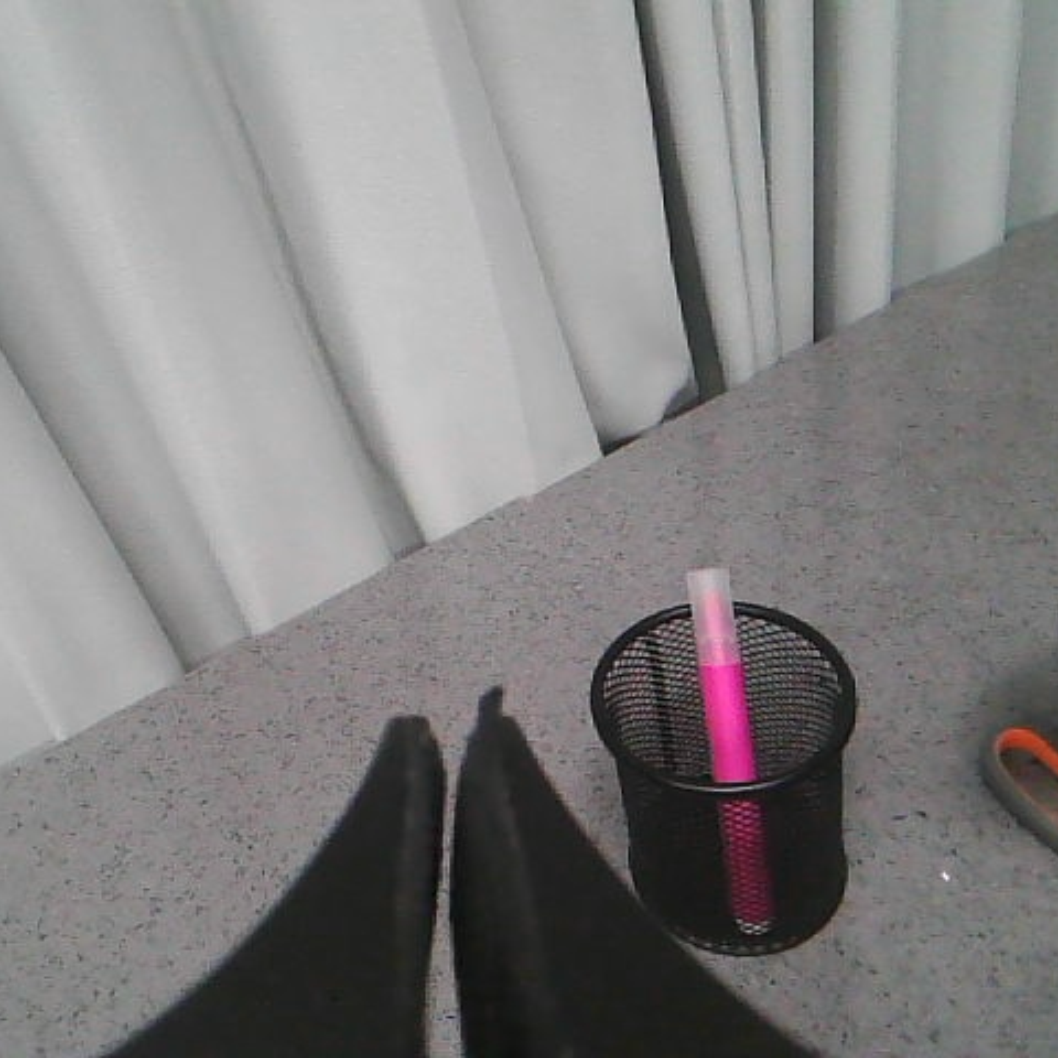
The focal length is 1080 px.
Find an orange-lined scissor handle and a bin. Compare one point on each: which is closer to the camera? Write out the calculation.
Orange-lined scissor handle: at (1034, 776), depth ≈ 42.9 cm
Bin: at (803, 849), depth ≈ 37.2 cm
Compare the depths: 37.2 < 42.9
Closer: bin
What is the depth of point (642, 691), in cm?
41.0
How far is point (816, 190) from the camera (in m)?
0.72
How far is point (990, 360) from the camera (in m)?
0.67
